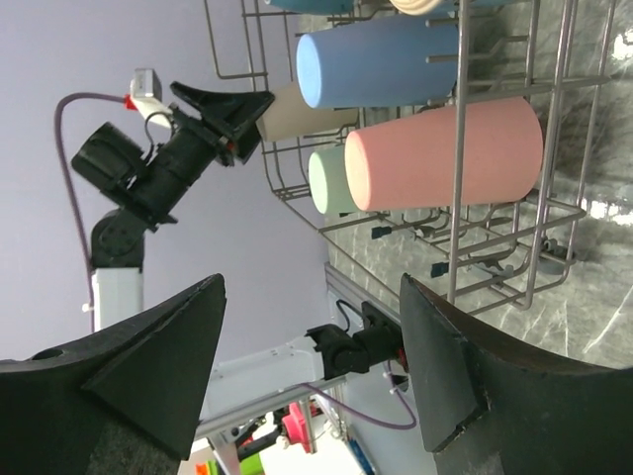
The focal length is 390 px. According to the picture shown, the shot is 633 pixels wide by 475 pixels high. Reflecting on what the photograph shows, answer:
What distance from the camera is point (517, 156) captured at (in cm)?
27.5

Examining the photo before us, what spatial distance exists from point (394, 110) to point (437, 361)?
19.15 inches

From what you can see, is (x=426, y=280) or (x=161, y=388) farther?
(x=426, y=280)

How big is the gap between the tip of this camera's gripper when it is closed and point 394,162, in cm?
14.7

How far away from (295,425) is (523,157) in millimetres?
1513

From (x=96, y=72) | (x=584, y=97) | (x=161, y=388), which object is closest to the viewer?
(x=161, y=388)

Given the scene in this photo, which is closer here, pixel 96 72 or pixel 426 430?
pixel 426 430

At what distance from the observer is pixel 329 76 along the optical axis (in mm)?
317

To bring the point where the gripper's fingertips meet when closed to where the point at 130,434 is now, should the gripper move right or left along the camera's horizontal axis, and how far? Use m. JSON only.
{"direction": "left", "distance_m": 0.034}

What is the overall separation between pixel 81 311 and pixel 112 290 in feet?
1.204

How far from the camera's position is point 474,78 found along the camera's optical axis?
389mm

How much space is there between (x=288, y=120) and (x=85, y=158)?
24.6 centimetres

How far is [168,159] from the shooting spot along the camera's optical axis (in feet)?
1.545

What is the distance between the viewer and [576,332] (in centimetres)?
34.9

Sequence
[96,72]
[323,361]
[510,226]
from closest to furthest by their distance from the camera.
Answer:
[510,226] → [323,361] → [96,72]

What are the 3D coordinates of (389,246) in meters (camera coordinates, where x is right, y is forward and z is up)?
(0.107, 0.636, -0.019)

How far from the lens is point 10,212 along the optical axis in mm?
672

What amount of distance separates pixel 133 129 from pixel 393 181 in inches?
24.44

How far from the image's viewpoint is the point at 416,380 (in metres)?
0.118

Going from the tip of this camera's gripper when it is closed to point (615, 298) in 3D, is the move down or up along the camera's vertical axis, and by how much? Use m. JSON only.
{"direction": "down", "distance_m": 0.032}

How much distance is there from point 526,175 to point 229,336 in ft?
2.450

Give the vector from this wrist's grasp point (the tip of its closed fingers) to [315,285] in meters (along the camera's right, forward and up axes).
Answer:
(-0.016, 0.781, -0.101)

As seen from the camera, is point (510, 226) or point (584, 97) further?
point (510, 226)

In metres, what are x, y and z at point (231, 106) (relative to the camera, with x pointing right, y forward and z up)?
(-0.113, 0.474, 0.158)

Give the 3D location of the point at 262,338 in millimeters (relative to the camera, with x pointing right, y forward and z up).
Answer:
(-144, 910, -242)

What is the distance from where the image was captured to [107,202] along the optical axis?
28.46 inches

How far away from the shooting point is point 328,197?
1.181 ft
